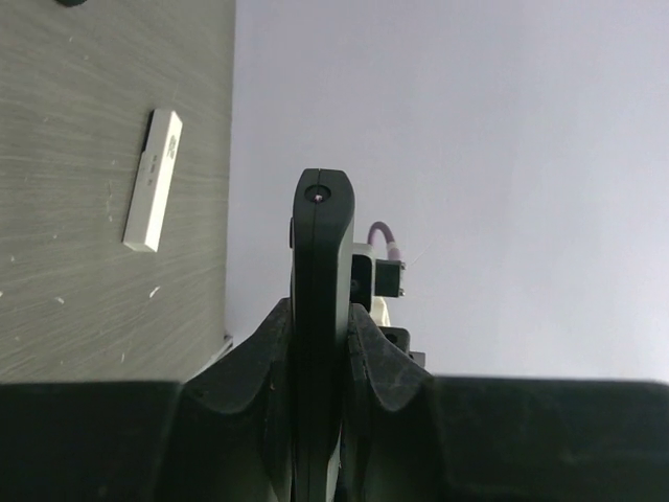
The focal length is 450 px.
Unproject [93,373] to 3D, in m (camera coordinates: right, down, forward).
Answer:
(-0.218, 0.111, 0.402)

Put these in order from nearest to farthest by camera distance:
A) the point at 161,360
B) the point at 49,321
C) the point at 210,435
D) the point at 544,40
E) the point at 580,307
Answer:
the point at 210,435 → the point at 49,321 → the point at 161,360 → the point at 544,40 → the point at 580,307

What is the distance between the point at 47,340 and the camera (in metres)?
0.337

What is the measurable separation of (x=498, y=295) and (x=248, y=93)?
0.571 m

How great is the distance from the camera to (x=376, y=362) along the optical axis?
88mm

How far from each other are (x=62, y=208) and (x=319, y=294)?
0.330 meters

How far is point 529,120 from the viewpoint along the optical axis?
0.779 meters

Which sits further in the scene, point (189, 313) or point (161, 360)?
point (189, 313)

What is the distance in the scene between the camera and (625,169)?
2.566ft

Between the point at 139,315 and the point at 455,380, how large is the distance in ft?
1.651

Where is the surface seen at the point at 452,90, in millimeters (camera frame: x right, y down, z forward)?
(203, -276, 778)

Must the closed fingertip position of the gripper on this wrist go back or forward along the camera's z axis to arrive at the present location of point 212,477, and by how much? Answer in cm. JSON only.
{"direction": "back", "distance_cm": 10.1}

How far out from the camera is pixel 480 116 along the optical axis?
2.563 feet

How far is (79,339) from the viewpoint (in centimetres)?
37.8

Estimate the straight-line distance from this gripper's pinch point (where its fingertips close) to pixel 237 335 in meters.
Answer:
0.727

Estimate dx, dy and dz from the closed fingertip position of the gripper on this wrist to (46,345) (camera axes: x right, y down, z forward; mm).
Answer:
(-213, 53, 188)

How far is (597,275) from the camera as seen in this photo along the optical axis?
2.642ft

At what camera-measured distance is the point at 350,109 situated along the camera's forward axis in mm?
787

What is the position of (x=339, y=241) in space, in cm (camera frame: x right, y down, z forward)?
(0.1, -0.2, 9.2)

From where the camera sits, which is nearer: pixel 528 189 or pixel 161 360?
pixel 161 360

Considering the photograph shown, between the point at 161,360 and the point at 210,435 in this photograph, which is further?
the point at 161,360

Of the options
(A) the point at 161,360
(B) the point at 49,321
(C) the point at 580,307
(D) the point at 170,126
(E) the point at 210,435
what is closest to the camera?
(E) the point at 210,435

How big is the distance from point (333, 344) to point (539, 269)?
0.798 metres

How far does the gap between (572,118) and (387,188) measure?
337mm

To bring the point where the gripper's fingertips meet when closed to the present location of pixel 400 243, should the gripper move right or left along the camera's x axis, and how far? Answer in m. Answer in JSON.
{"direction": "right", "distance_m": 0.125}

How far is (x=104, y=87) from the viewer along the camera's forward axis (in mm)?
391

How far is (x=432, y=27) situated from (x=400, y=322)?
516 mm
